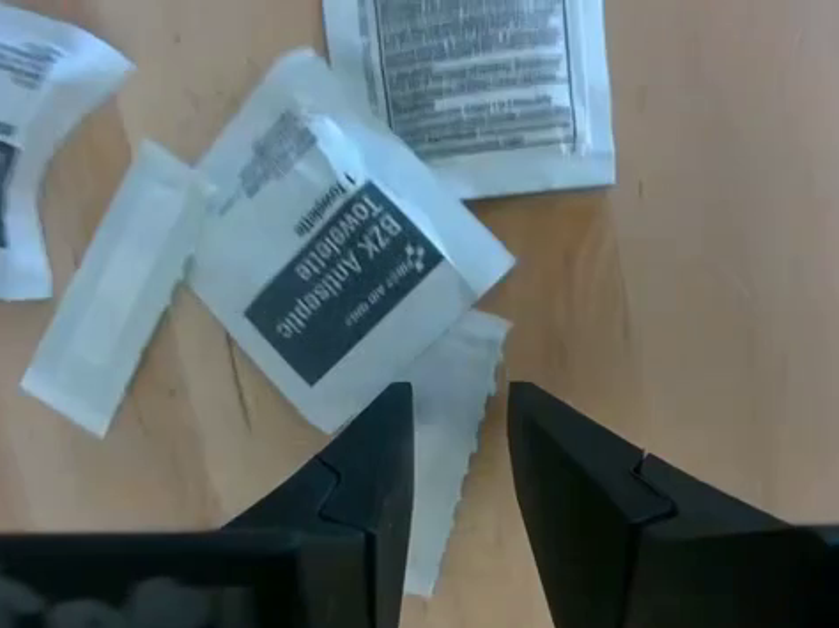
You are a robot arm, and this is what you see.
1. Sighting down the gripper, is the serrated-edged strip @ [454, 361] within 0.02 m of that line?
yes
